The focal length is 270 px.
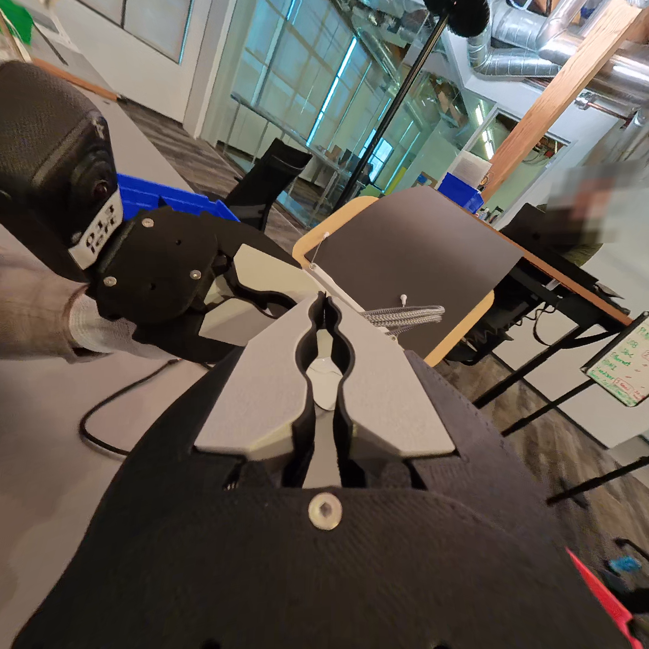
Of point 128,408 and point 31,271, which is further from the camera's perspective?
point 128,408

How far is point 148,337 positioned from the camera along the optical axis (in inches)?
5.79

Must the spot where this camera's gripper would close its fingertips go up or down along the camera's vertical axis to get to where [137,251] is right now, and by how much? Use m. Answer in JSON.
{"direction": "up", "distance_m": 0.026}

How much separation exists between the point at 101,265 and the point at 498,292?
7.269 ft

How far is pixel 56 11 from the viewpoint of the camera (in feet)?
9.87

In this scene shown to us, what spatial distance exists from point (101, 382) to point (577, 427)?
5.21 metres

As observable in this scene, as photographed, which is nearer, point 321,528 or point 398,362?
point 321,528

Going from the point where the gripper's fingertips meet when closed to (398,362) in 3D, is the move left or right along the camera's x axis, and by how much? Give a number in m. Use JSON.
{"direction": "right", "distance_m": 0.024}

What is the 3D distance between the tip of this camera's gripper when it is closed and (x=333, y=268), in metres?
0.36

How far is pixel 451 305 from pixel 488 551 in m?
0.48

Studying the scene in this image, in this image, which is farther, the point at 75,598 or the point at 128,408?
the point at 128,408

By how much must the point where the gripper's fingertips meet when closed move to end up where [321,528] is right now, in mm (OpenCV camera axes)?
(-1, 51, -105)

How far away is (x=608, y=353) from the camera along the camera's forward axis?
108.2 cm

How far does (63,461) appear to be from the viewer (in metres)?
0.27

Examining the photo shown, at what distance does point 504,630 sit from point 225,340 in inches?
5.67

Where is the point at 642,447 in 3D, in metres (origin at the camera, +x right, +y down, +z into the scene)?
(4.502, 1.740, 3.856)

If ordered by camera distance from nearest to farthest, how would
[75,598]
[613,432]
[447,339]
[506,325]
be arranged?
[75,598] < [447,339] < [506,325] < [613,432]

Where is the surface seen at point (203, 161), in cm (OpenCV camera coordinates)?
(-168.0, -226.2, 378.5)

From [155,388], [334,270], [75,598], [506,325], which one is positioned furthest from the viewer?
[506,325]

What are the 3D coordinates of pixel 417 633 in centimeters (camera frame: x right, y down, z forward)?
(1.3, 4.2, 3.7)

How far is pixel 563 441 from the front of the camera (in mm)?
3096

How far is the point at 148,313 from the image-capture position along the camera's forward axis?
0.475ft

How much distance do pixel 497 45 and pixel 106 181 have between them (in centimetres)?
432.9

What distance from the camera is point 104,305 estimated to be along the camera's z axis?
0.14 metres

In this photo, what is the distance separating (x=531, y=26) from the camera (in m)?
2.44

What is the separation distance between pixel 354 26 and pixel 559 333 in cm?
580.6

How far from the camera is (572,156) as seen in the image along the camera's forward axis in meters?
2.93
